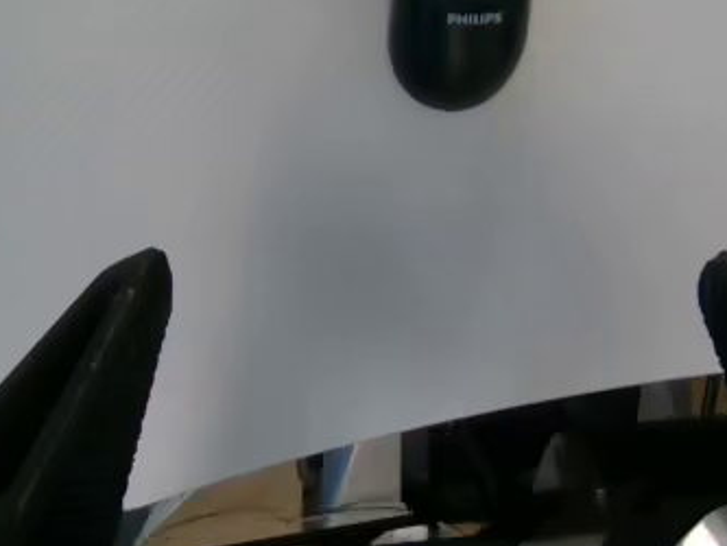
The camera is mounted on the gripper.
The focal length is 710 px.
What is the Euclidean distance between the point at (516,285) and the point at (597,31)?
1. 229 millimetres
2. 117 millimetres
2
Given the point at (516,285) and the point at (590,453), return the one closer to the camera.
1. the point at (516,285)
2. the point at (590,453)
1
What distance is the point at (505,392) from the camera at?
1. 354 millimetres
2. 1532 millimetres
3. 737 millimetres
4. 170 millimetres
1
